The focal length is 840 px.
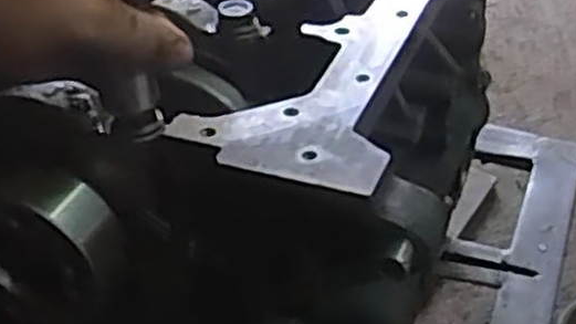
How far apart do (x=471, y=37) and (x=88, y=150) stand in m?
0.448

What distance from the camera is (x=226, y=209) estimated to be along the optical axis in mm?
360

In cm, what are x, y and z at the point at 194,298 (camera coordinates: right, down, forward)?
(-4.2, 6.2, 38.4)

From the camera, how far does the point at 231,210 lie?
0.359 m

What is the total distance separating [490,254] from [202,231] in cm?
44.3

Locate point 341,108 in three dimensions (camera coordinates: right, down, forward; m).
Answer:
(0.023, -0.023, 0.360)

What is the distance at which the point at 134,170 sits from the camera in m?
0.372

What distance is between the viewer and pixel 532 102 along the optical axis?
156.0cm

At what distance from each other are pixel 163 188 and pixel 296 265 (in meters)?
0.069

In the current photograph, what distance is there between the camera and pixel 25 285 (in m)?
0.397

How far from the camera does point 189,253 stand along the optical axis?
379 mm

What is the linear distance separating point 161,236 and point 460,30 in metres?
0.423

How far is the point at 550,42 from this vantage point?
172.4 cm

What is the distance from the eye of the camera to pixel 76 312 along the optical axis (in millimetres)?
393

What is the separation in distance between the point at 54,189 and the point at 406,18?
187 mm

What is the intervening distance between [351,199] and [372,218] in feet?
0.035

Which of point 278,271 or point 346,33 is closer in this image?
point 278,271

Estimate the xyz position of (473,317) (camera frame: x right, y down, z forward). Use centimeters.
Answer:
(25.3, 21.3, 111.1)

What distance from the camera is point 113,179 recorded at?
37.7cm
